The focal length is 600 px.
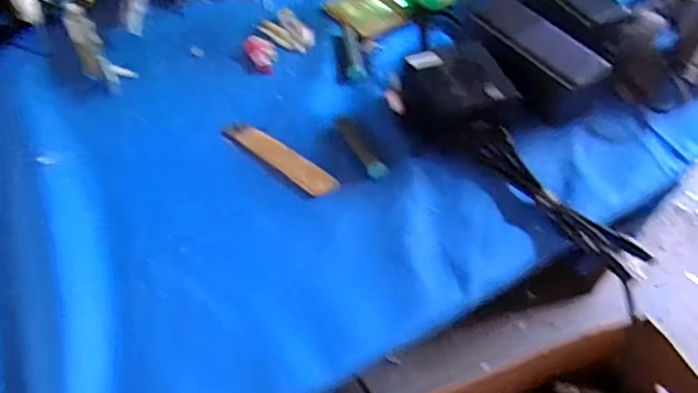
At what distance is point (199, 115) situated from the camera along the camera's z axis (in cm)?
50.6

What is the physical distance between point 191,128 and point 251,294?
0.162 m

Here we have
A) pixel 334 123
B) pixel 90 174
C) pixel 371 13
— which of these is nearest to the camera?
pixel 90 174

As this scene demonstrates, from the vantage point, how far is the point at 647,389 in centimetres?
92.9

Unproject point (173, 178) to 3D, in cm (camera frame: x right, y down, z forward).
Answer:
(-13.3, -1.3, 46.1)

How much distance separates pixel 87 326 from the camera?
1.256ft

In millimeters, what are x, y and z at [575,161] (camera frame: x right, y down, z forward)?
(189, -29, 501)

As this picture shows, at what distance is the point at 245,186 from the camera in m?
0.466

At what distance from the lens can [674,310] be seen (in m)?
1.109

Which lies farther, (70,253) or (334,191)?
(334,191)

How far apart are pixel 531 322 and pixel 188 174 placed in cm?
80.3

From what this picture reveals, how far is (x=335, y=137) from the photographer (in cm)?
49.9

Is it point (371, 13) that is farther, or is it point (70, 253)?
point (371, 13)

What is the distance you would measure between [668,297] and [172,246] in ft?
3.323

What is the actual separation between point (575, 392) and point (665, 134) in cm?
56.4

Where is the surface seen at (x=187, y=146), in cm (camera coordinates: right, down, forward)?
(-12.8, -3.9, 48.2)

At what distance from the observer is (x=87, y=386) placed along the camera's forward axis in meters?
0.361

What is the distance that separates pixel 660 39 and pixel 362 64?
286mm

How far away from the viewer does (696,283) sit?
1.127 meters

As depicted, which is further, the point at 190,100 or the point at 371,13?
the point at 371,13

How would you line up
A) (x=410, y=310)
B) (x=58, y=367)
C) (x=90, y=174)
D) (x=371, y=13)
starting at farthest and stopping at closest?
(x=371, y=13), (x=90, y=174), (x=410, y=310), (x=58, y=367)

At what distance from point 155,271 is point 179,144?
116mm

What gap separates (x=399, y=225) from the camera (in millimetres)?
453
